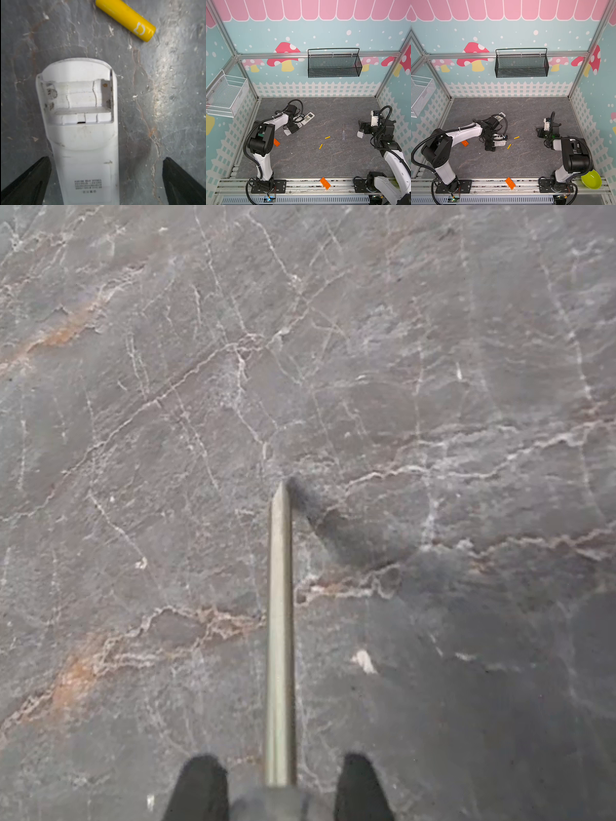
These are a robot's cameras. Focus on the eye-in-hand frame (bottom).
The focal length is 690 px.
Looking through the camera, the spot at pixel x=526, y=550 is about 12.8 centimetres away.
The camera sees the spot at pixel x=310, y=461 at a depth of 15.4 centimetres.
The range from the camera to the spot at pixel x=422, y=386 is 14.4 centimetres.
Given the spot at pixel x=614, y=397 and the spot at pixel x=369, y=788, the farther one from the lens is the spot at pixel x=614, y=397.
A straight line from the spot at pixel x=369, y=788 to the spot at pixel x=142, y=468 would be 11.1 centimetres long.
